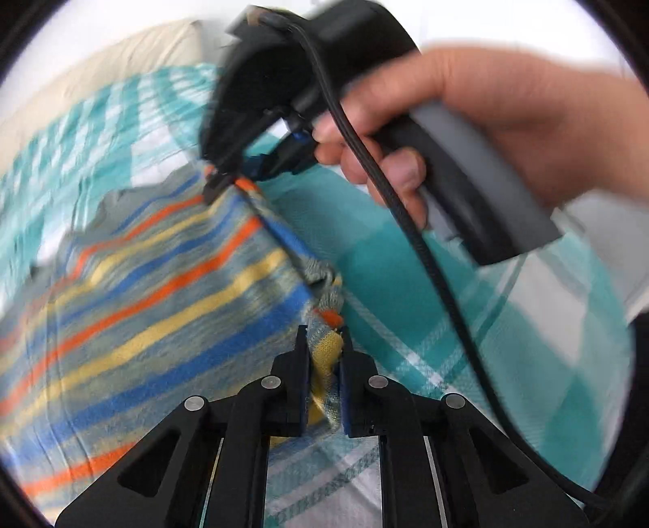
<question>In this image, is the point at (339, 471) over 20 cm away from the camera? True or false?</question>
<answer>false</answer>
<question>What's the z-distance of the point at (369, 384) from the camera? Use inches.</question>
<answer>3 in from the camera.</answer>
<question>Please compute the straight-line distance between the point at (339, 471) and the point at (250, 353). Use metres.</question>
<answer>About 0.07 m.</answer>
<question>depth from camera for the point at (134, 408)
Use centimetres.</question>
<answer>Looks like 9 cm.</answer>
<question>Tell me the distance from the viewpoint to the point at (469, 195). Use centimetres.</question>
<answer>I'd estimate 7 cm.</answer>
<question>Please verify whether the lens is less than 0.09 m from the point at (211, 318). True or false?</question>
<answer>false</answer>
